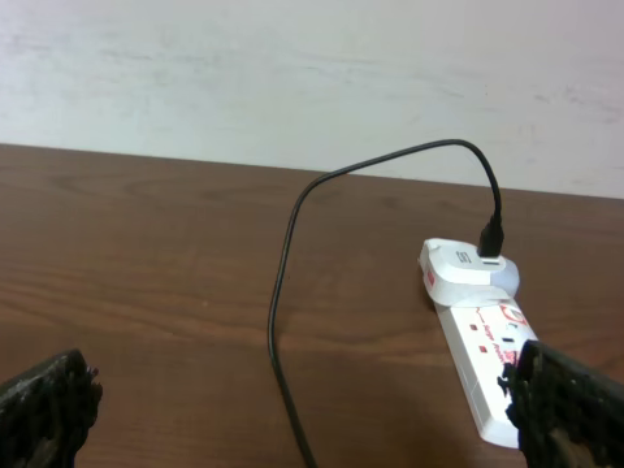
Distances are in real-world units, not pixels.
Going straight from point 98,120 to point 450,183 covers 19.9 inches.
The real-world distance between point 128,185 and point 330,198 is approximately 10.1 inches.
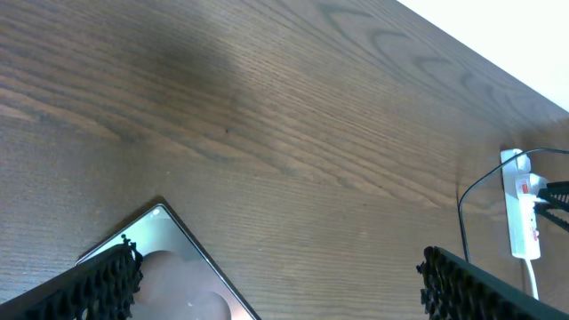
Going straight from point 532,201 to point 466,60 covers 11.9 inches.
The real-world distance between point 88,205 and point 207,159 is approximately 4.2 inches.
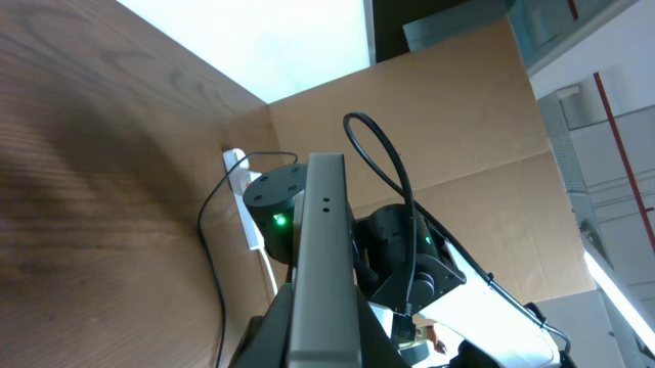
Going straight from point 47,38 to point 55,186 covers 6.5 inches.
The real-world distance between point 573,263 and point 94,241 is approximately 42.4 inches.
